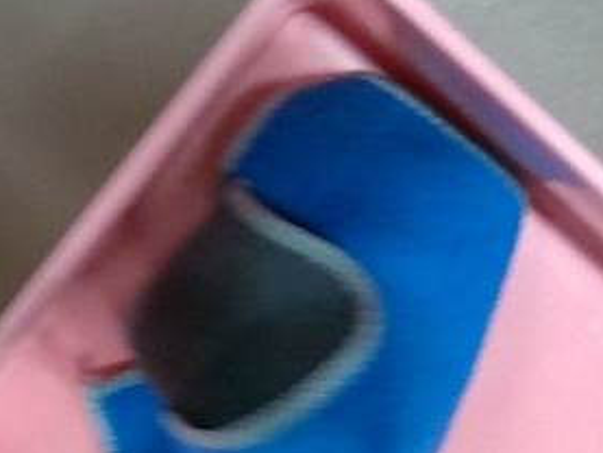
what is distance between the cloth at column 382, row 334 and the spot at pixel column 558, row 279 ~86 millimetres
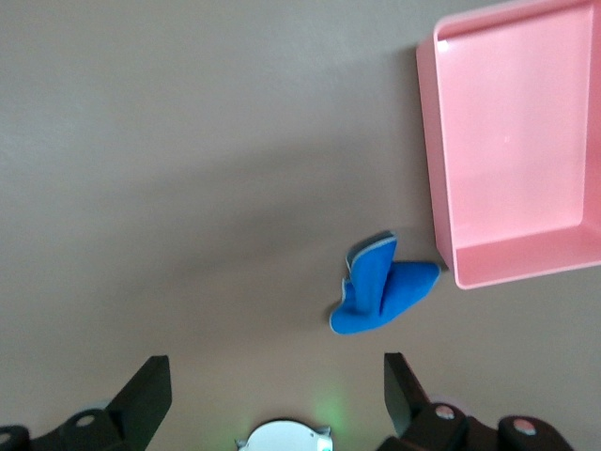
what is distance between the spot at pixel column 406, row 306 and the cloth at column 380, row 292 ~47 millimetres
